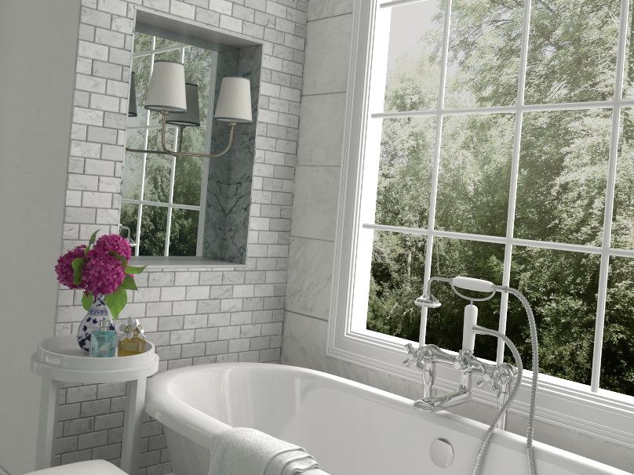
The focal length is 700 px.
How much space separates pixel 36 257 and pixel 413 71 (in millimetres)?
7412

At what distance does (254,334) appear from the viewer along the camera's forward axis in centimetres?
350

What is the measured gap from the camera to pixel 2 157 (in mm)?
3284

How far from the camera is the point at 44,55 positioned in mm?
2972

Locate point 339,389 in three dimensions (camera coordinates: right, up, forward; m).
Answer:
(0.09, -0.63, 2.92)

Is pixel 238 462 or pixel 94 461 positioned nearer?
pixel 238 462

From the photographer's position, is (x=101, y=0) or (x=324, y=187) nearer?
(x=101, y=0)

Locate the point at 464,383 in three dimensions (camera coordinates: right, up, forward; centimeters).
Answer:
(55, -54, 262)

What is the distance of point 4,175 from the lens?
3.26 m

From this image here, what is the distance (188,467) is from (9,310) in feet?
4.24

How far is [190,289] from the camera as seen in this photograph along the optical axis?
321cm

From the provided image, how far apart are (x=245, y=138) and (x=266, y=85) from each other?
0.28 meters

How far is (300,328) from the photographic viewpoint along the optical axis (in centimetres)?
353

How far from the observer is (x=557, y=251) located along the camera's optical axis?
26.1 feet

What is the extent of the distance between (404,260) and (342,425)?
6.79 m

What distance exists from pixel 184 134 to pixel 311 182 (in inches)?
26.5

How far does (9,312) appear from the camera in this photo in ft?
10.3

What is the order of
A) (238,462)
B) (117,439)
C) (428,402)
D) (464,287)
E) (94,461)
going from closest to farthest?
(238,462) < (94,461) < (428,402) < (464,287) < (117,439)

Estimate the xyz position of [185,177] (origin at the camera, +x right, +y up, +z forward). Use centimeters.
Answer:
(-64, 29, 335)

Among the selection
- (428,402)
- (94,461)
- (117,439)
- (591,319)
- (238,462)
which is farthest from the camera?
(591,319)

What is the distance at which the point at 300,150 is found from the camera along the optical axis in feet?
11.7

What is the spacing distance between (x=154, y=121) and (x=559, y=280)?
19.6 feet

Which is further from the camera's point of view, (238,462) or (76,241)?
(76,241)
